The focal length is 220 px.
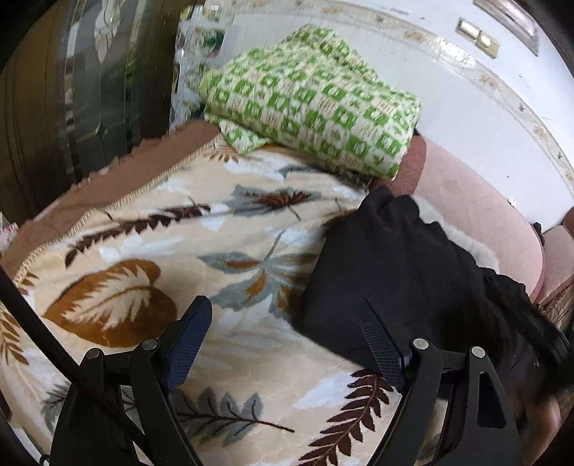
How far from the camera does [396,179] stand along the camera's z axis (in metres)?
0.464

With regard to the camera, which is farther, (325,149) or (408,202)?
(325,149)

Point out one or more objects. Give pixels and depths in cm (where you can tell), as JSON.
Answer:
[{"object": "white wall", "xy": [466, 100]}, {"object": "black coat", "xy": [391, 272], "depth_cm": 21.6}, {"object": "cream leaf-patterned blanket", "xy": [151, 258], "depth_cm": 22.2}, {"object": "dark wooden cabinet", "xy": [72, 89]}, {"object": "folded green-and-white checked blanket", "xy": [312, 100], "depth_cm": 37.1}]

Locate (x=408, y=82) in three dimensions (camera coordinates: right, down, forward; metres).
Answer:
(0.404, -0.514, 0.503)

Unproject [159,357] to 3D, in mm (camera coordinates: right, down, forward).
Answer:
(-48, 45, 65)

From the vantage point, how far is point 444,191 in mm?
427

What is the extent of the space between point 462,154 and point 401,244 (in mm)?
658

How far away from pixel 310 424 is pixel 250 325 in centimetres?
12.3

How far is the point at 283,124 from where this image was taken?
417 mm

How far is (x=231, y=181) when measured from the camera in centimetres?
39.8

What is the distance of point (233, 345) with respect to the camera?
0.194 meters

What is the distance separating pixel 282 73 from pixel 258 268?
0.419 m

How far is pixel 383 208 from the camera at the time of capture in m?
0.276

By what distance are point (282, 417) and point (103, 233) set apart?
31.1 centimetres

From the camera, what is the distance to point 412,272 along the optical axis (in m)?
0.216

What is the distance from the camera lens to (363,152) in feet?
1.242

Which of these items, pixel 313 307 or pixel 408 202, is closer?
pixel 313 307

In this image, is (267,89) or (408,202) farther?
(267,89)
